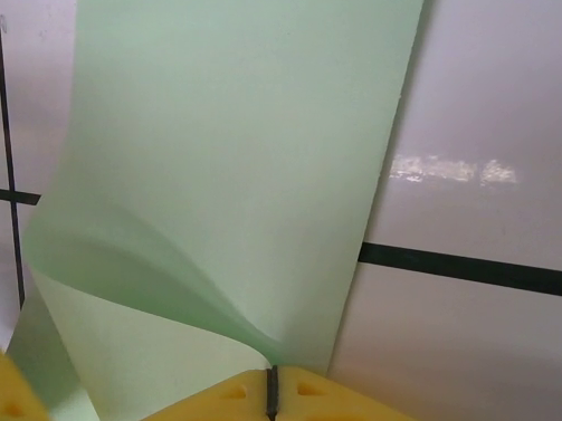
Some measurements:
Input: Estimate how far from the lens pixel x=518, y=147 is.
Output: approximately 7.0 cm
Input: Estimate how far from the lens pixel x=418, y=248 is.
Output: approximately 8.0 cm
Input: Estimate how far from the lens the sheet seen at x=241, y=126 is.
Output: approximately 9.6 cm
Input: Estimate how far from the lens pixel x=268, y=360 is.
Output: approximately 10.0 cm
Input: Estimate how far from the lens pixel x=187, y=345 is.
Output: approximately 11.1 cm
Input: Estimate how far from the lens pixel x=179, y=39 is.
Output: approximately 10.3 cm
